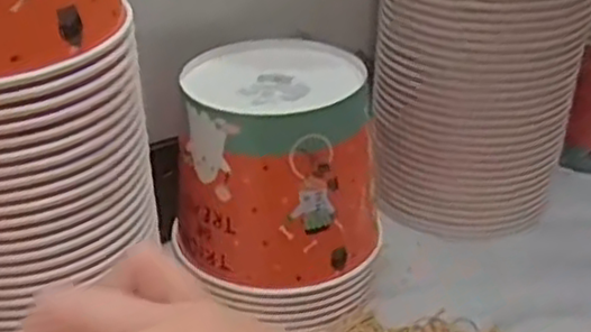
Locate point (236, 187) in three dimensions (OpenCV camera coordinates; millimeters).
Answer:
(-41, 15, 529)

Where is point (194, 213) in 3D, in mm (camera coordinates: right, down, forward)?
(-73, 35, 559)

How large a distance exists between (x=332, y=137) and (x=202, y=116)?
89 mm

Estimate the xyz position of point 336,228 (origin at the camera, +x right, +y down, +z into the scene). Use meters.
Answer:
(0.028, 0.044, 0.547)

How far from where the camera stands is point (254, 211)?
20.99 inches

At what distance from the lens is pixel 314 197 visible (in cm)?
53.2

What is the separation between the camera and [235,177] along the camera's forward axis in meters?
0.526

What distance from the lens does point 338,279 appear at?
560 mm

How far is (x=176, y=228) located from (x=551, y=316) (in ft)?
1.001

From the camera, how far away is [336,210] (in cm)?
54.6

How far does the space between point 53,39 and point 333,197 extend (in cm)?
23.1

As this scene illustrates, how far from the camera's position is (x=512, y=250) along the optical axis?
2.210ft

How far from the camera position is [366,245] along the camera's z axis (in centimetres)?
58.7

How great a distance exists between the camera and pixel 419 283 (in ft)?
2.104

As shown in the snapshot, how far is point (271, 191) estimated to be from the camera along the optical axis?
0.527m
